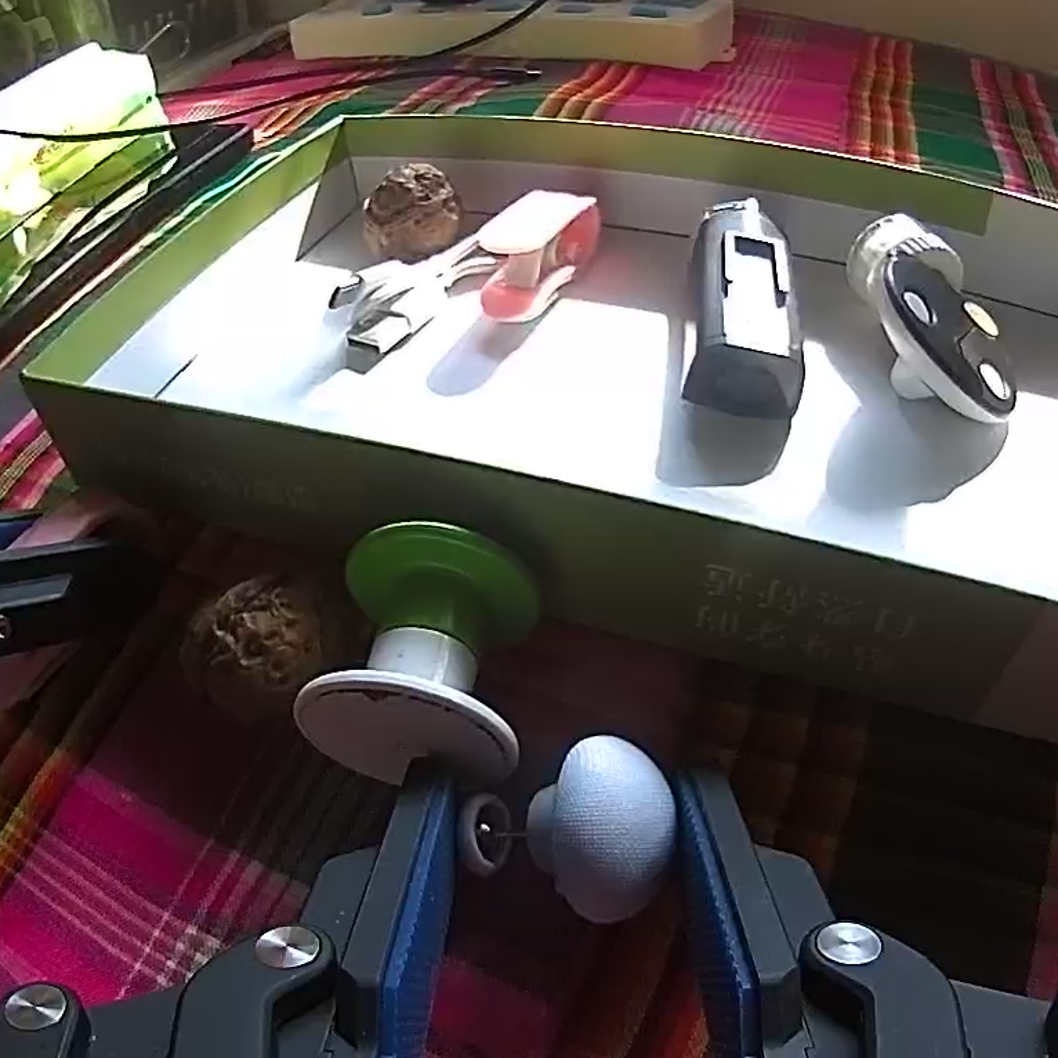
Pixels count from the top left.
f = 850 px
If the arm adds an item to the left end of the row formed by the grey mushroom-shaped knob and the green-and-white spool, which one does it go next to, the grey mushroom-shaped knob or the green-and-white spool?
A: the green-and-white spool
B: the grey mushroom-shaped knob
A
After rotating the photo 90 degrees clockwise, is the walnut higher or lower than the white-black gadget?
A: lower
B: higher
B
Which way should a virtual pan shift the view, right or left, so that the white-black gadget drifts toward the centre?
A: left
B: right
B
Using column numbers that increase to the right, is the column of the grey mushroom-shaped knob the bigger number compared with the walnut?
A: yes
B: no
A
